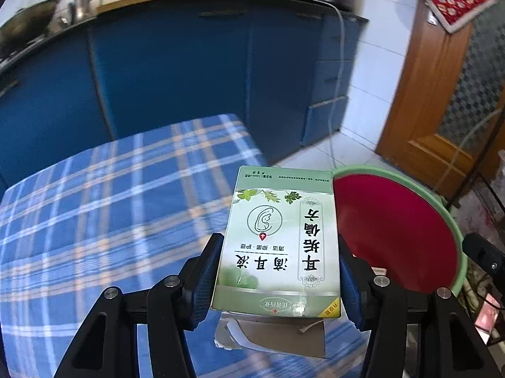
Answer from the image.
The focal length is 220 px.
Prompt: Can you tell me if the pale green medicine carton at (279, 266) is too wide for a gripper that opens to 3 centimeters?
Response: Yes.

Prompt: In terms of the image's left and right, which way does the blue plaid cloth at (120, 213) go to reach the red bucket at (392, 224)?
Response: Right.

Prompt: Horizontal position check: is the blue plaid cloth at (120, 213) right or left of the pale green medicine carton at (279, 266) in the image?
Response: Left.

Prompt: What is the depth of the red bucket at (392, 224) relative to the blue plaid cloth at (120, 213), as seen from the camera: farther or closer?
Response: Farther.

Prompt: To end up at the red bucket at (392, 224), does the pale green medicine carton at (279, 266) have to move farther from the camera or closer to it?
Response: Farther.

